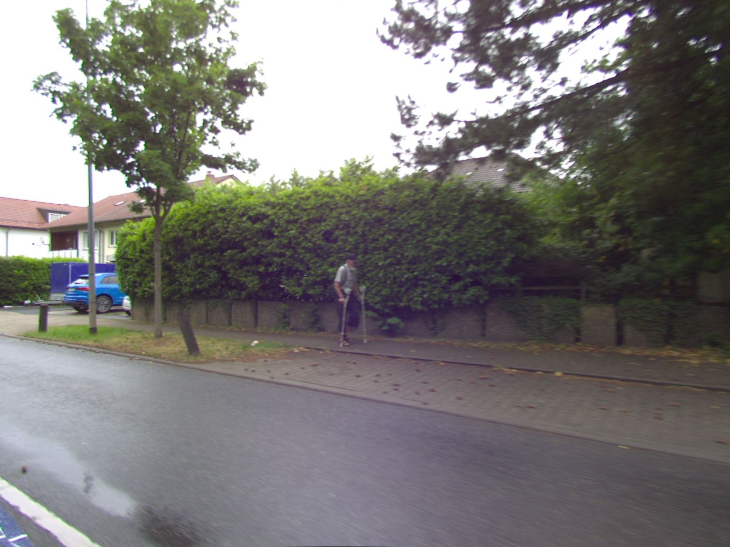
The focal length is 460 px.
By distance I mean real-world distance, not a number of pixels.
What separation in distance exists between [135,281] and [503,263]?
11.7m

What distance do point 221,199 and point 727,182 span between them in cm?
1037

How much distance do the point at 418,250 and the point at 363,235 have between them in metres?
1.26

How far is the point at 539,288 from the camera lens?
27.4 feet

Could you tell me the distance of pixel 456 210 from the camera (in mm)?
8390

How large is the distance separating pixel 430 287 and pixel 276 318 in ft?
14.3

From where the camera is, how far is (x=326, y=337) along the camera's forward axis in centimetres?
949

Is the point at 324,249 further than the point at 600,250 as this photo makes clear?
Yes

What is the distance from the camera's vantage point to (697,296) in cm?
696

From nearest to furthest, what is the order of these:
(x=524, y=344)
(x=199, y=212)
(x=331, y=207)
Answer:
1. (x=524, y=344)
2. (x=331, y=207)
3. (x=199, y=212)

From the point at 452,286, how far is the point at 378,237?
1.76 metres

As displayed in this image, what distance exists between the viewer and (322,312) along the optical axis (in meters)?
10.5

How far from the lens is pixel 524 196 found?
320 inches

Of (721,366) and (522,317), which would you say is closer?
(721,366)

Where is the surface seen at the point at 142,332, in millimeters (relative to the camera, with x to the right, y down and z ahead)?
(-5435, 1402, 10831)

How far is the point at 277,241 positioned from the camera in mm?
10553

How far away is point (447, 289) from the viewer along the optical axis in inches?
340

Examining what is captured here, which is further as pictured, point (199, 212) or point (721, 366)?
point (199, 212)

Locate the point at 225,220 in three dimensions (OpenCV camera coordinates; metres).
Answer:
(-3.62, -1.34, 11.67)

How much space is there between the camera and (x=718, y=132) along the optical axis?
6.63 meters

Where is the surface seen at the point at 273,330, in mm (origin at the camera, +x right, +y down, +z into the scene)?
(-2174, 1327, 10758)

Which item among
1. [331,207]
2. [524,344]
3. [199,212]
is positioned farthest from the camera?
[199,212]

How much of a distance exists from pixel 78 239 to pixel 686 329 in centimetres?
4722
